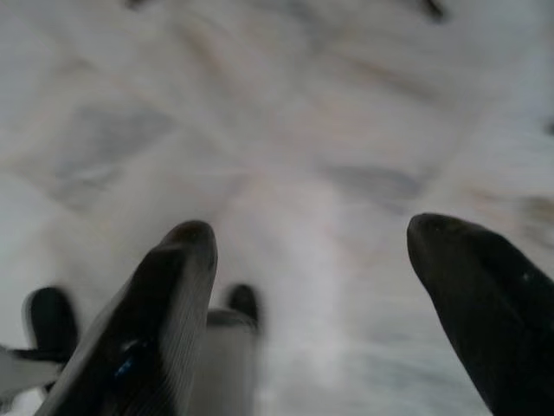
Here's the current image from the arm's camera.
Does pixel (505, 72) sit beyond the 14 inches mark from the camera?
A: No
B: Yes
B
For this image, is pixel (434, 90) less than 40 inches away from the camera?
A: No
B: Yes
B
camera distance: pixel (183, 237) less than pixel (234, 59)?
A: Yes
B: No
A
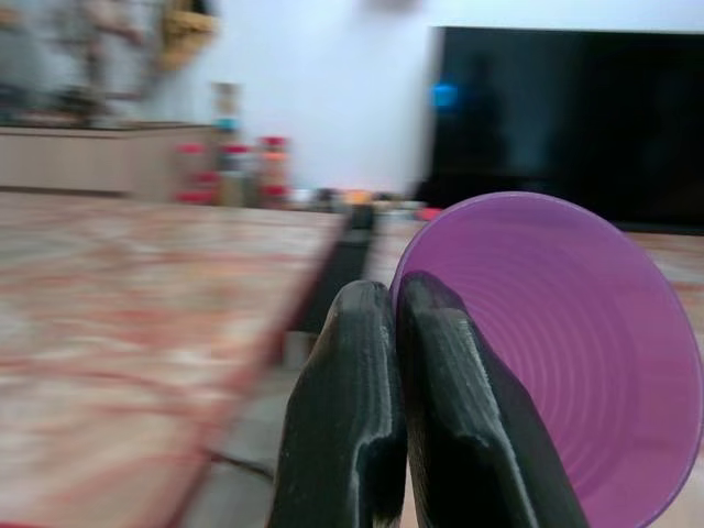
Does pixel (345, 300) sit beyond the 6 inches mark from the camera?
A: No
B: Yes
A
For this image, is pixel (90, 501) less than 5.1 inches away from the camera?
A: Yes
B: No
B
camera distance: pixel (48, 344) less than pixel (617, 458)?
A: Yes
B: No
B
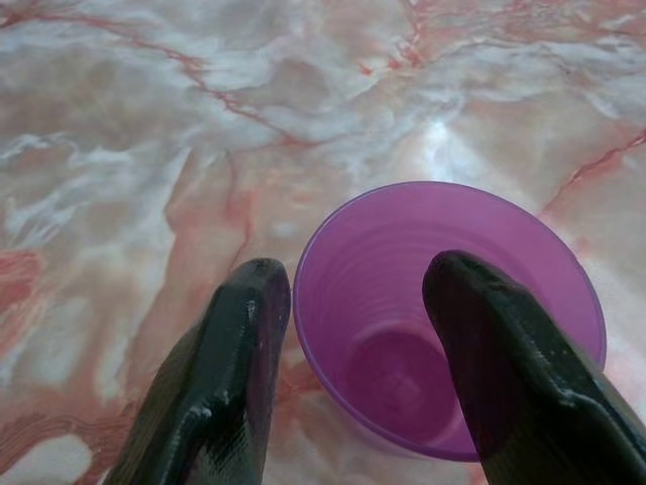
Does pixel (295, 135) sit beyond the 5 inches mark from the camera?
A: Yes
B: No
A
For this image, is pixel (577, 287) less than 2.4 inches away from the camera?
A: No
B: Yes
A
camera distance: pixel (74, 79) less than pixel (632, 214)?
A: Yes
B: No
B
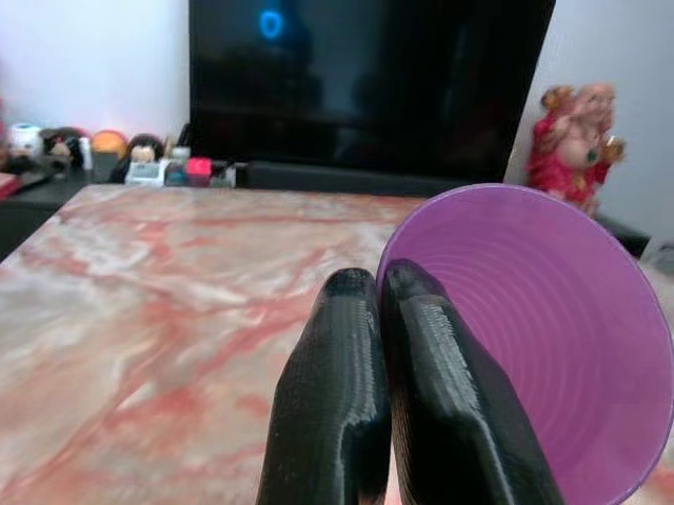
Does pixel (612, 459) sit beyond the 3 inches mark from the camera?
A: Yes
B: No
A
For this image, is pixel (13, 161) less than 20 inches away from the camera?
A: Yes
B: No
B
camera distance: pixel (550, 244) less than pixel (158, 444)?
A: No
B: Yes
B
